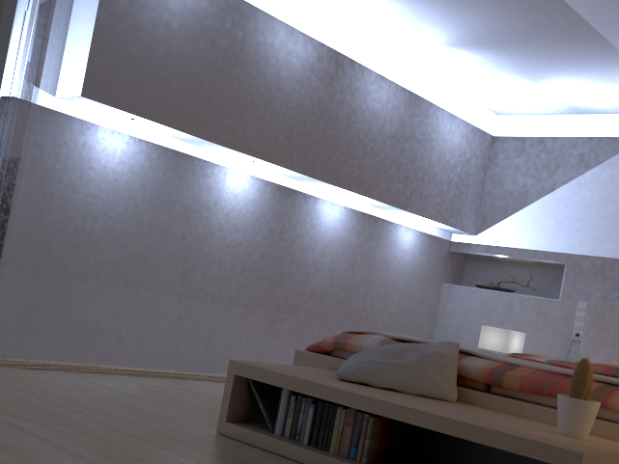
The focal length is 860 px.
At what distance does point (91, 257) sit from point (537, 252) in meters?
3.63

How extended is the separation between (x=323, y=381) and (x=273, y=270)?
2373 millimetres

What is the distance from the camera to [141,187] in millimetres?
4731

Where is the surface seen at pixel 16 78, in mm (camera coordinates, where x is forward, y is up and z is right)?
(4121, 739, -1411)

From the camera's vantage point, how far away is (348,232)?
242 inches

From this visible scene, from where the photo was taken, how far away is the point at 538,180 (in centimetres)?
679

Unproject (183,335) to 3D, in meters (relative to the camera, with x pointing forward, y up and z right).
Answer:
(5.05, -0.62, -0.75)

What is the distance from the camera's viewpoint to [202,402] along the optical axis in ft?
13.9

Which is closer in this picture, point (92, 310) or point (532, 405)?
point (532, 405)

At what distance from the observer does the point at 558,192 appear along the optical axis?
6664 mm

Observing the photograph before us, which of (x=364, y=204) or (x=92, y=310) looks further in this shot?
(x=364, y=204)

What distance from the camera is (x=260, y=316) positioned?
18.2ft

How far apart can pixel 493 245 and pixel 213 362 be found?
9.03 feet

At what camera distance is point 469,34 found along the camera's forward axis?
5330mm

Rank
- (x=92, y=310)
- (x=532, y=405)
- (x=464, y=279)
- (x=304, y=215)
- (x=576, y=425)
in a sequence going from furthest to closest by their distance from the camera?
1. (x=464, y=279)
2. (x=304, y=215)
3. (x=92, y=310)
4. (x=532, y=405)
5. (x=576, y=425)

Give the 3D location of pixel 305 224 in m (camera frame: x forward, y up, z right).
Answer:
(5.79, 0.05, -0.03)

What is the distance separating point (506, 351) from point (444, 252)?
126 centimetres

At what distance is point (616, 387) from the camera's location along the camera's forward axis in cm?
329

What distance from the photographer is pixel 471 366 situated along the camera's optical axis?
3.58 m

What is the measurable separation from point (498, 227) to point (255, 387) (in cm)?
393

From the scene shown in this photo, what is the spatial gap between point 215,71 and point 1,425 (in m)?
2.55

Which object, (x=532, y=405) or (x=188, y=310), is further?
(x=188, y=310)

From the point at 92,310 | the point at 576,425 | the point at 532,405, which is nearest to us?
the point at 576,425
